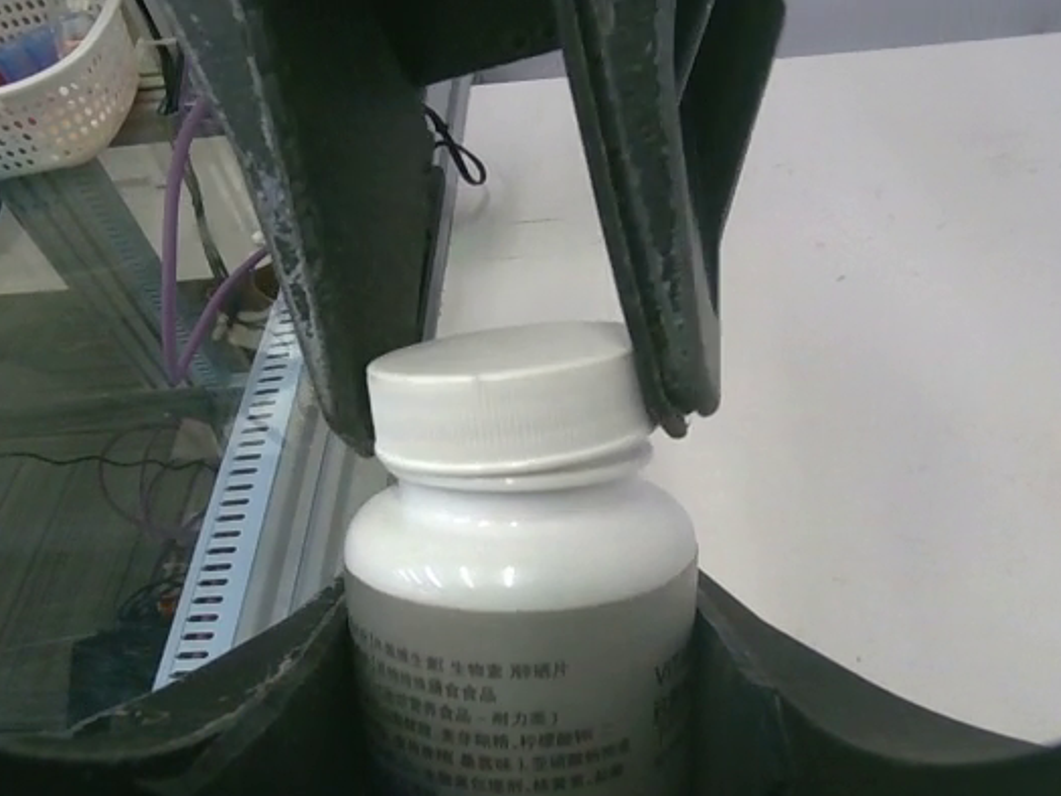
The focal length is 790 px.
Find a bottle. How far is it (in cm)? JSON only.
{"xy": [521, 574], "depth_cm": 9.4}
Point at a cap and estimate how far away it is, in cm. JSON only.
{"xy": [521, 398], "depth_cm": 9.4}
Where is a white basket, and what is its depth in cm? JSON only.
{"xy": [43, 122], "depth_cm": 66.6}
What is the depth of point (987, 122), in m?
0.606
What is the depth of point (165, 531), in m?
0.529
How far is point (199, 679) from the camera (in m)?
0.090
